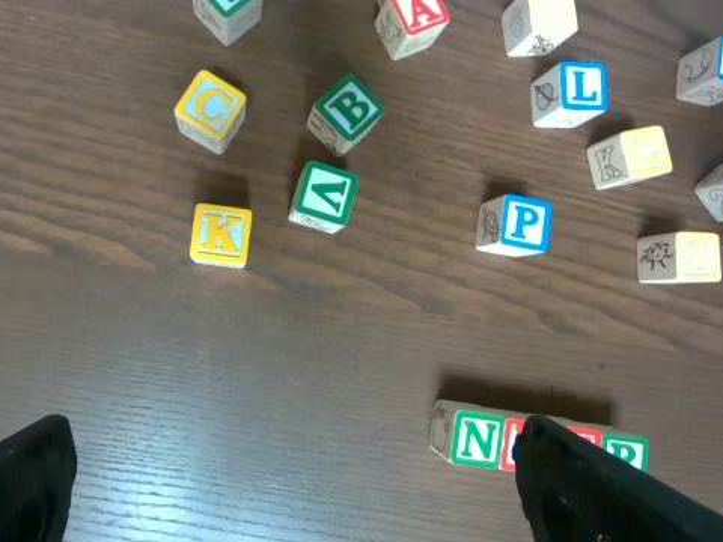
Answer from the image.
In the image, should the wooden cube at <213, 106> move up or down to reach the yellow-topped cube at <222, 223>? down
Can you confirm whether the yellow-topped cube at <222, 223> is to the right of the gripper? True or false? False.
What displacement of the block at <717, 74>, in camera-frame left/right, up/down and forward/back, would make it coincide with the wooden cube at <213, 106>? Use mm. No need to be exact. left: 311; down: 34; back: 40
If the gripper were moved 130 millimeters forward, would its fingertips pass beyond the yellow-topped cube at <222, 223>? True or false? False.
